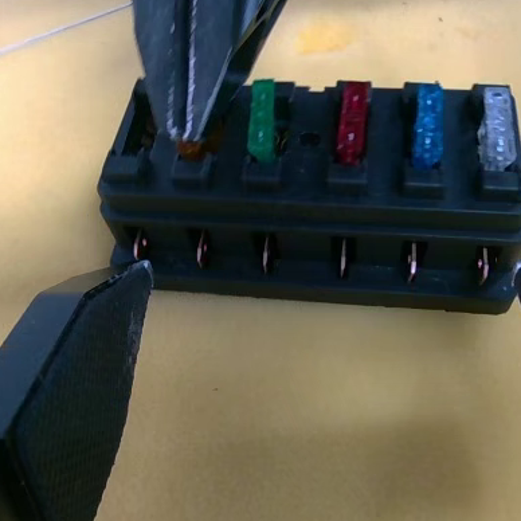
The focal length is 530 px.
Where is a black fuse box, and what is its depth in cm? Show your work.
Position in the image: (306, 224)
Endpoints: (317, 299), (332, 88)
Size in the image = sqrt((332 - 317)**2 + (299 - 88)**2) = 212 px
Physical size ~ 4.9 cm
Depth = focal length * physical size / size in the image = 530 * 4.9 / 212 = 12.2 cm
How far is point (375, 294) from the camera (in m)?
0.122
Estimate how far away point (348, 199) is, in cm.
11.0
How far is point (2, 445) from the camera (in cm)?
5.4
